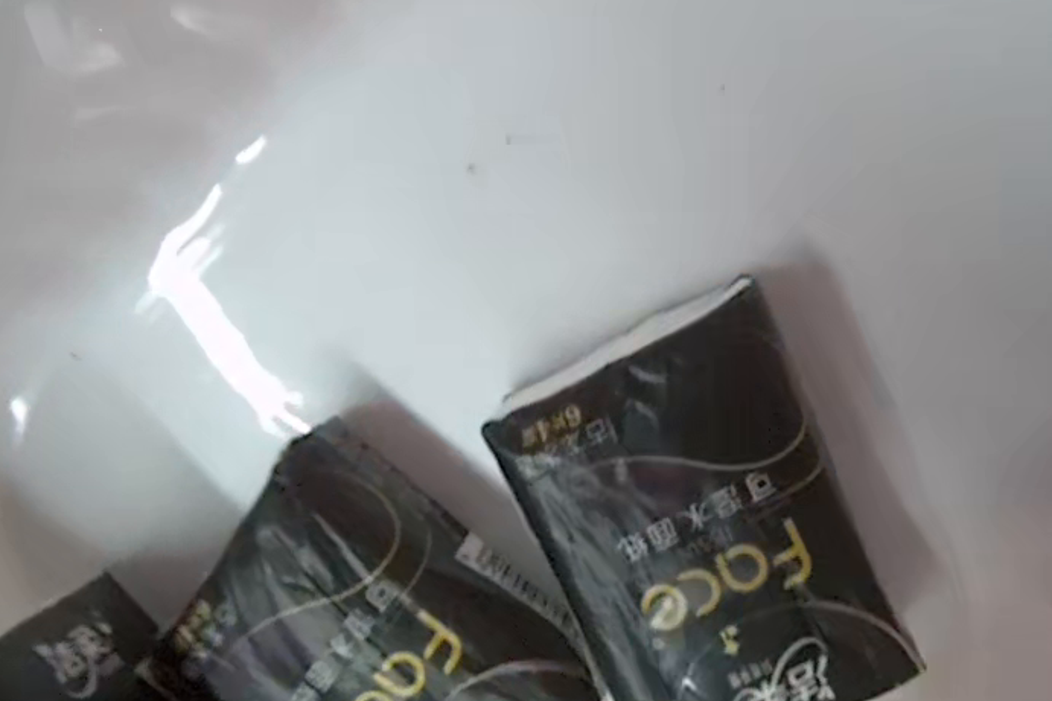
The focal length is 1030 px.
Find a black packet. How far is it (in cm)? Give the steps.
Pixel: (663, 456)
Edges: (571, 599), (831, 475)
Span in the image = √((831 - 571)² + (599 - 475)²) = 288 px
True span ≈ 4.4 cm
Depth = focal length · true span / span in the image = 1030 · 4.4 / 288 = 15.7 cm
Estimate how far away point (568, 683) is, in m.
0.164
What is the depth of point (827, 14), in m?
0.168
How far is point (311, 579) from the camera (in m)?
0.161
